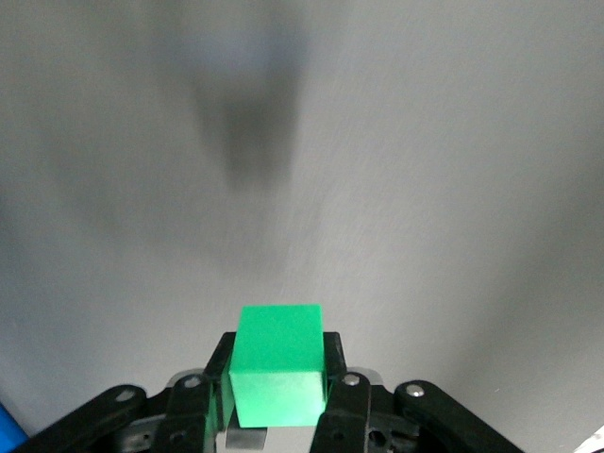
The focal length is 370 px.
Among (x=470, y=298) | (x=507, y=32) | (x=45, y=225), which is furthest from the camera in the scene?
(x=470, y=298)

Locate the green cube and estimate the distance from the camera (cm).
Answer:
(279, 363), 13.1 cm

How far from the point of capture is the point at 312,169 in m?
0.207

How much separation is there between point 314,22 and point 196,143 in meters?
0.085

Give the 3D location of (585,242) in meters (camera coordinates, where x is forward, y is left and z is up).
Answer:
(0.244, -0.189, -0.008)

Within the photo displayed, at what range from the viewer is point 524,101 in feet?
0.616

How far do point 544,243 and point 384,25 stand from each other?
0.179 m

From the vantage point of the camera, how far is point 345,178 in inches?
8.30

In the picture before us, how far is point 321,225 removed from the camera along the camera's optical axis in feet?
0.753

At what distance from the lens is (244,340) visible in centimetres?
14.1

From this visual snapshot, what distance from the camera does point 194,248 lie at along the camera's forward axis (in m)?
0.237

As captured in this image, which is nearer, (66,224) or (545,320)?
(66,224)

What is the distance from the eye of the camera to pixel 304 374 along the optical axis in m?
0.128

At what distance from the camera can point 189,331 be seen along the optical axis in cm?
28.4

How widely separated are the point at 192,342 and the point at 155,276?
0.073 m

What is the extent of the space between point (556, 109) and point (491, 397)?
0.285 metres

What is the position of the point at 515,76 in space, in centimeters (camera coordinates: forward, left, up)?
(18.0, -10.5, 7.7)

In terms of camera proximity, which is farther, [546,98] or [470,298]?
[470,298]
